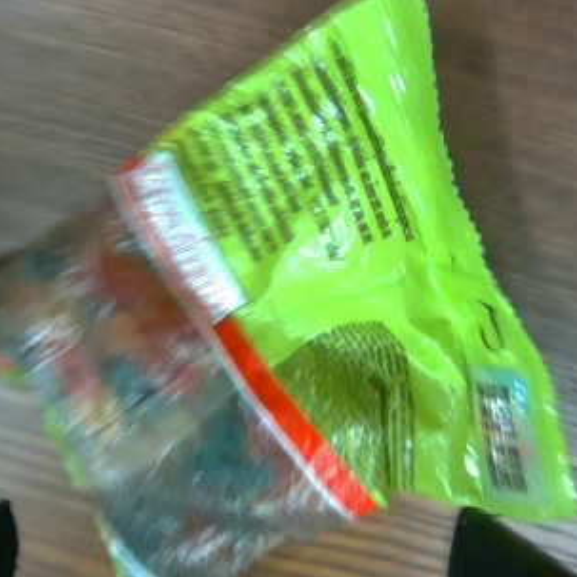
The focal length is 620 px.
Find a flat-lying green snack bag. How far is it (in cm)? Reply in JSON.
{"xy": [296, 214], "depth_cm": 14.5}
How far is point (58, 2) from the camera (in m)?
0.163
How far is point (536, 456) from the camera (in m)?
0.144
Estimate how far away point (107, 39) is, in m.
0.165
